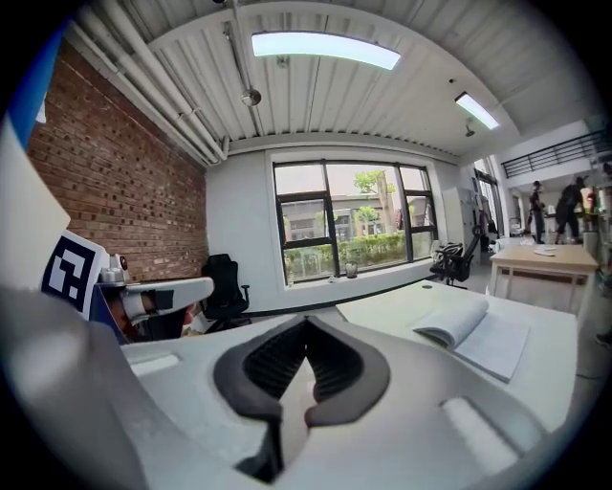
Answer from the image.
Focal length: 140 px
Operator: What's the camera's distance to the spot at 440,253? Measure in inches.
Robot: 63.6 inches.
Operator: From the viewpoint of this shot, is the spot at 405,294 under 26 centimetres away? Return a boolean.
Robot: False
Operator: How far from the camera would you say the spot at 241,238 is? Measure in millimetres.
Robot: 2110 millimetres.
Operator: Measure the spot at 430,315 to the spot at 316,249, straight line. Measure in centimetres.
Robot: 211.1 centimetres.
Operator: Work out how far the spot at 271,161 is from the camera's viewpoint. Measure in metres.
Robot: 2.163 metres.
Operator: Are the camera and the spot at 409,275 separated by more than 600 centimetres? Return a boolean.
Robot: False
